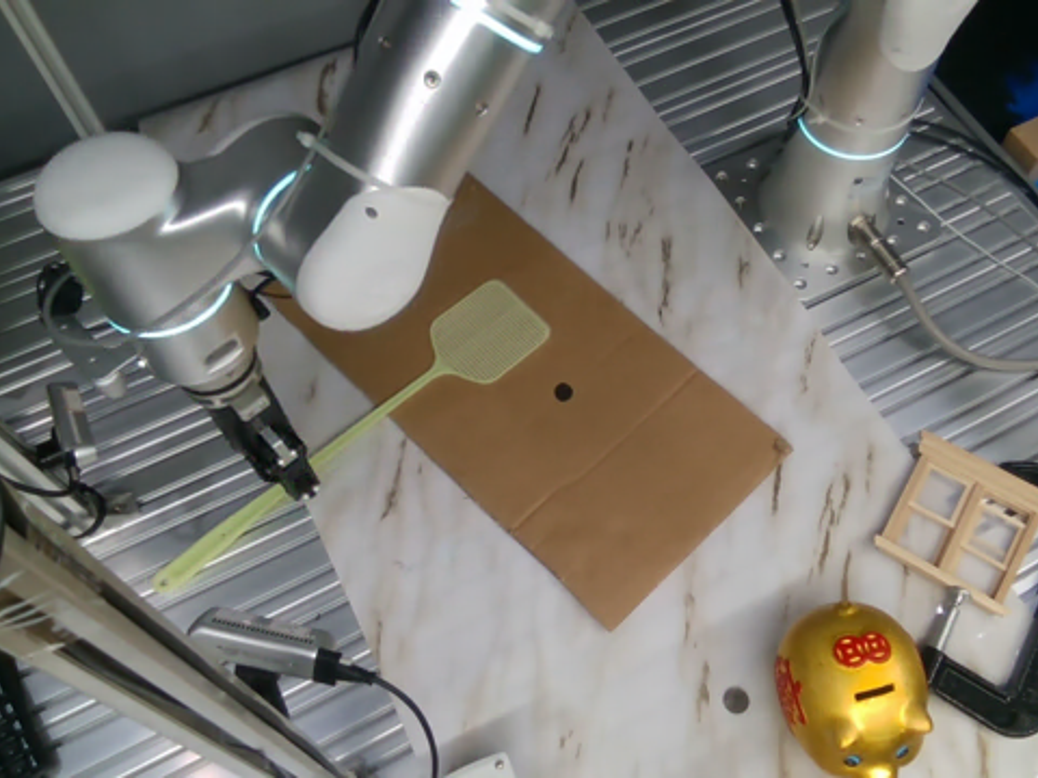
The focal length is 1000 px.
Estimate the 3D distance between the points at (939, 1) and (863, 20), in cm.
7.1
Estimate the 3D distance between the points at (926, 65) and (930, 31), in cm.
5.9
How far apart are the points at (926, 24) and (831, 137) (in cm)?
17.3
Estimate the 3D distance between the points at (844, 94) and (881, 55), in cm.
6.5
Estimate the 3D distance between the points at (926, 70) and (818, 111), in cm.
11.5
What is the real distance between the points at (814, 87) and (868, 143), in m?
0.083
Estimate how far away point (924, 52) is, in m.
0.955
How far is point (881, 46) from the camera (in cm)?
94.0
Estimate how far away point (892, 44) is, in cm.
93.1
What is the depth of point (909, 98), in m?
1.012
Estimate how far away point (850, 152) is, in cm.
107.0
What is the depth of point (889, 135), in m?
1.053
